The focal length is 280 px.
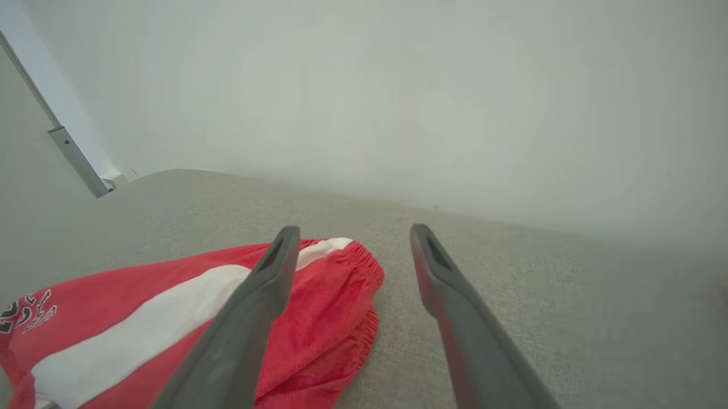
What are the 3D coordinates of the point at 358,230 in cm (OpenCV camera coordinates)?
(-0.7, 0.7, 31.1)

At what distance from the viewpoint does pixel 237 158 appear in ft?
2.110

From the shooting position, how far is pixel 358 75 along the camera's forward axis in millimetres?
427

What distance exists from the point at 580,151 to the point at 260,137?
1.840 ft

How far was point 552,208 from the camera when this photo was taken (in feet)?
1.390

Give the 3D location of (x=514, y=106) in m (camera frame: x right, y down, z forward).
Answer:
(0.202, -0.160, 0.367)

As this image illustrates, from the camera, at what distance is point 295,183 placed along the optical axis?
0.611 meters

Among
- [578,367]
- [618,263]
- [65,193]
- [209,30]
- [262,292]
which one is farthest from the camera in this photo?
[65,193]

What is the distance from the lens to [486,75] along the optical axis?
36.1cm

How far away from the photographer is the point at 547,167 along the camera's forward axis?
0.393 m

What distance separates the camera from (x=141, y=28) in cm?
54.6

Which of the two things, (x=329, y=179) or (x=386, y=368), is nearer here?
(x=386, y=368)

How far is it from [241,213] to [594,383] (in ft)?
1.268

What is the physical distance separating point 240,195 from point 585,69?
1.585 feet

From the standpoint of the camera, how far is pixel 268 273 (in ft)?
0.273

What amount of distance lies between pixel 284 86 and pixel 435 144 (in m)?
0.287

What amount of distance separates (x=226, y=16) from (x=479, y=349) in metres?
0.611

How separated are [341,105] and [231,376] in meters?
0.471

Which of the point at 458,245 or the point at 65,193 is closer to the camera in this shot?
the point at 458,245

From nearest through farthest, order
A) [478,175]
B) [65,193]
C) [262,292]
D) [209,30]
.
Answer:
1. [262,292]
2. [478,175]
3. [209,30]
4. [65,193]

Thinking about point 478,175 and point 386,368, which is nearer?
point 386,368

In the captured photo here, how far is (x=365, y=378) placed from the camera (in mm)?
182

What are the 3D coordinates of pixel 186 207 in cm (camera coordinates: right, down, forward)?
(-26.5, -2.6, 40.5)
